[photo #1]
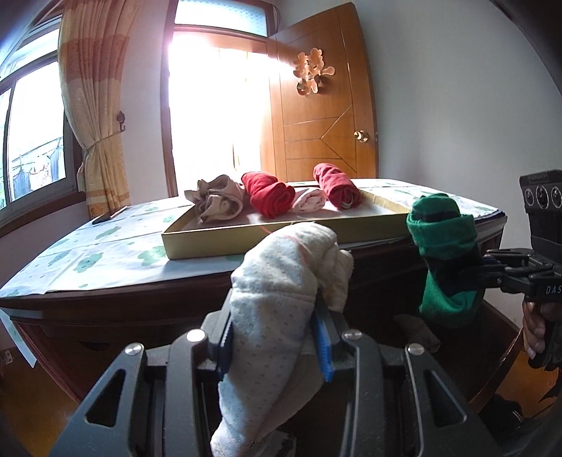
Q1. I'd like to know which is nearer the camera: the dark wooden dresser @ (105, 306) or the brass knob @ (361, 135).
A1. dark wooden dresser

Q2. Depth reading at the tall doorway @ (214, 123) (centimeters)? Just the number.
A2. 265.8

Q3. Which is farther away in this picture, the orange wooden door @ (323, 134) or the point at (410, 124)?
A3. orange wooden door @ (323, 134)

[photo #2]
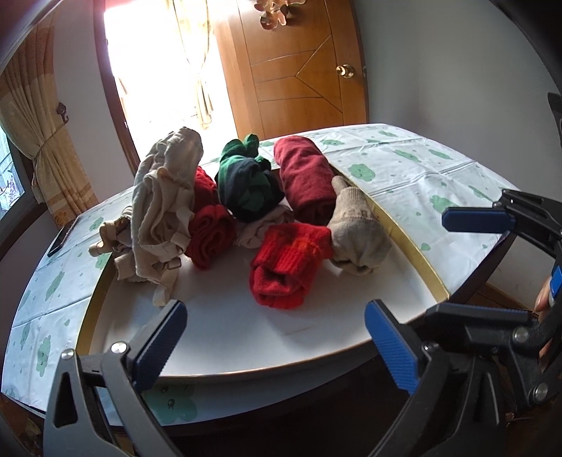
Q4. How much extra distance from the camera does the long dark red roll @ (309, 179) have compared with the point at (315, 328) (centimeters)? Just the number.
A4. 6.8

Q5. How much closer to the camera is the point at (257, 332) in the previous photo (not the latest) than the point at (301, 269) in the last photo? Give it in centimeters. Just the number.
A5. 5.6

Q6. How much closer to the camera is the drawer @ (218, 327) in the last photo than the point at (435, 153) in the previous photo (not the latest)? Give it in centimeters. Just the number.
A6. 57.5

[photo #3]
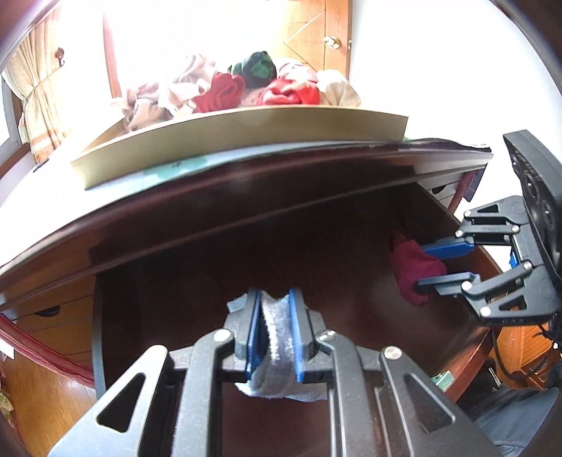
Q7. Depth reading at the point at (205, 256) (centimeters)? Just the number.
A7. 27.9

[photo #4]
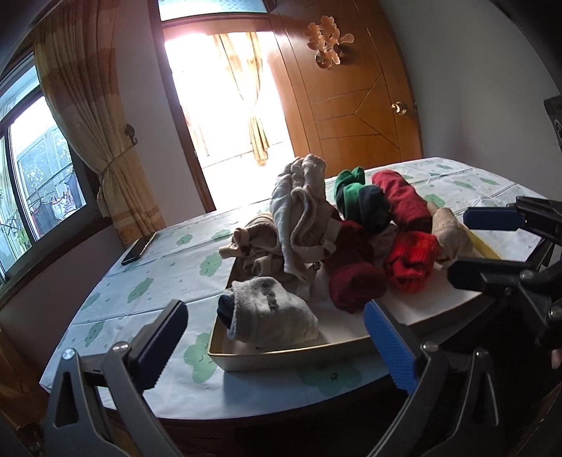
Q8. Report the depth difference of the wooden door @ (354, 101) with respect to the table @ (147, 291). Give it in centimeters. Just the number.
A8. 57.2

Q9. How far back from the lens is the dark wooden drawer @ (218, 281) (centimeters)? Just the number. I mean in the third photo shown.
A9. 25.3

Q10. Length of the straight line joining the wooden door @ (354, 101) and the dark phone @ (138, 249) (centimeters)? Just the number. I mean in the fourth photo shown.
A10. 115.1

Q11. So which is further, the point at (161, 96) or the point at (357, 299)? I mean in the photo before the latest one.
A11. point at (357, 299)

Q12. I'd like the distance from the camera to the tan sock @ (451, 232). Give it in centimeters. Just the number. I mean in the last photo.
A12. 17.1

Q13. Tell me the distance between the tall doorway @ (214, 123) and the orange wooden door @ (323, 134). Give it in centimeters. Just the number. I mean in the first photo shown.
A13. 217.4

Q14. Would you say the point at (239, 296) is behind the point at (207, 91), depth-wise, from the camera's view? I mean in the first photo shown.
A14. no

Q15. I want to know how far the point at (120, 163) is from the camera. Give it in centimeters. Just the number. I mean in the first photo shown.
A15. 86.0

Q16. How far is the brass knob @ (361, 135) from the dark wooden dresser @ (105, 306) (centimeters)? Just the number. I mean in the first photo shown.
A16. 116.9

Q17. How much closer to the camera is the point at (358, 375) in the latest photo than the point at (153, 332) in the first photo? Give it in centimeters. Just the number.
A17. 4.9

